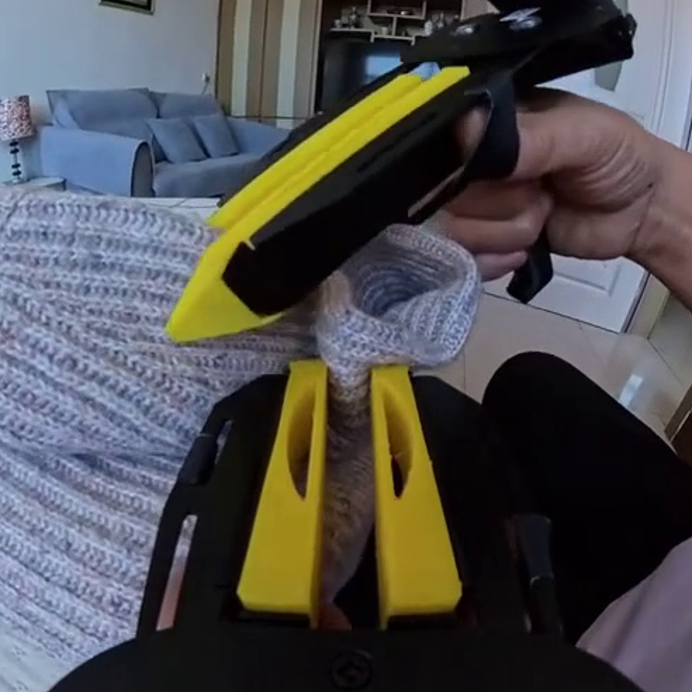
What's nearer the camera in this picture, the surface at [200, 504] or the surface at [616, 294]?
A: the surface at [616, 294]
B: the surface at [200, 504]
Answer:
B: the surface at [200, 504]
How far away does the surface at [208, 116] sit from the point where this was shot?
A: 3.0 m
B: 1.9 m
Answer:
A: 3.0 m
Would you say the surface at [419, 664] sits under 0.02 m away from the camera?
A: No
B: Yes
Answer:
A: No
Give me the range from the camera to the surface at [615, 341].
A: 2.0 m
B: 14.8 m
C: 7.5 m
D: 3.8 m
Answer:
A: 2.0 m
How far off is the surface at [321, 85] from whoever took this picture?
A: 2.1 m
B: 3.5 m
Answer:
B: 3.5 m
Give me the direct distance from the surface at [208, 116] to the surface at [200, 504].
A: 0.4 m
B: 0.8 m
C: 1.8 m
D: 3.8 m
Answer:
D: 3.8 m
